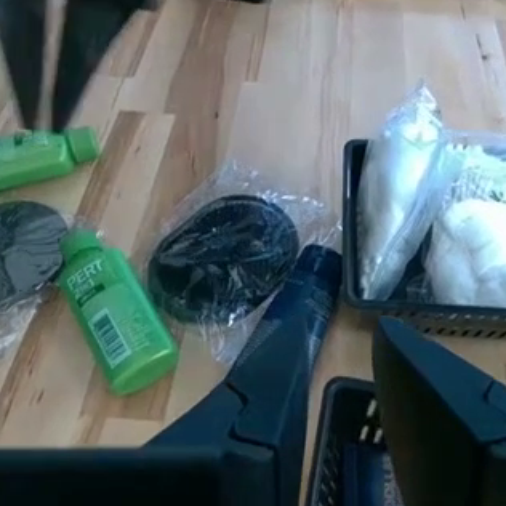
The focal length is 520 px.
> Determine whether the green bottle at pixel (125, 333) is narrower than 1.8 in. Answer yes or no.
yes
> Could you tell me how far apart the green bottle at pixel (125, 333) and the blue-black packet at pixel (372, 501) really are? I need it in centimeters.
approximately 14.3 cm
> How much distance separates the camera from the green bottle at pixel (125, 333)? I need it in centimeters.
approximately 26.3 cm
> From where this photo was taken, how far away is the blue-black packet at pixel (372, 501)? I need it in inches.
approximately 9.2 in
